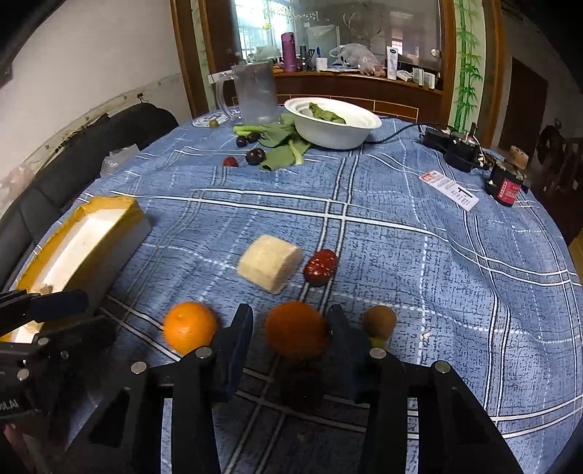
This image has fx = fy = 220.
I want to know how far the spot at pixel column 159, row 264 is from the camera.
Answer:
18 cm
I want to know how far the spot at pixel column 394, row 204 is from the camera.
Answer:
21 cm
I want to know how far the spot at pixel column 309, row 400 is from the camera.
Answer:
11 cm
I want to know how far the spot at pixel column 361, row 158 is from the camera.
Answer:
28 cm
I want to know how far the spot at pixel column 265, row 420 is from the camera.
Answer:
10 cm
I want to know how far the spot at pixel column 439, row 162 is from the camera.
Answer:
29 cm
